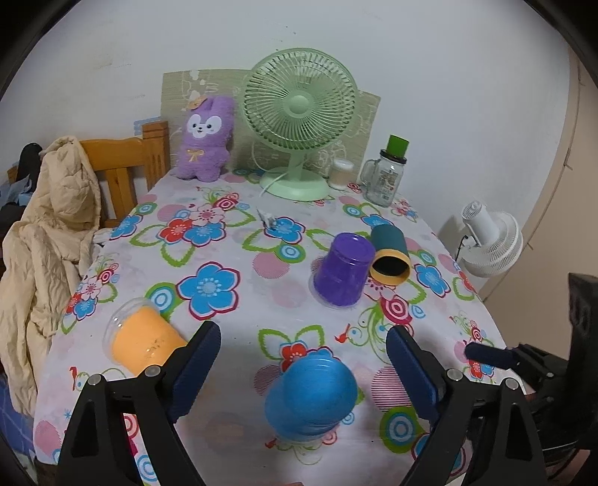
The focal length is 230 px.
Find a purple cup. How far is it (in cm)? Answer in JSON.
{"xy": [341, 276], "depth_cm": 26.5}
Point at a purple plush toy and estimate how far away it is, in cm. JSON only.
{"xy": [204, 154], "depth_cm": 46.5}
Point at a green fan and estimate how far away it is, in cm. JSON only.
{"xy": [299, 95], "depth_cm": 31.8}
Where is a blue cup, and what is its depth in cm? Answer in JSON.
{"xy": [308, 400], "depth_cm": 12.8}
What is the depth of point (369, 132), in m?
0.567
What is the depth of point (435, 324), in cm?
29.8
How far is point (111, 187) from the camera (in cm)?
51.7
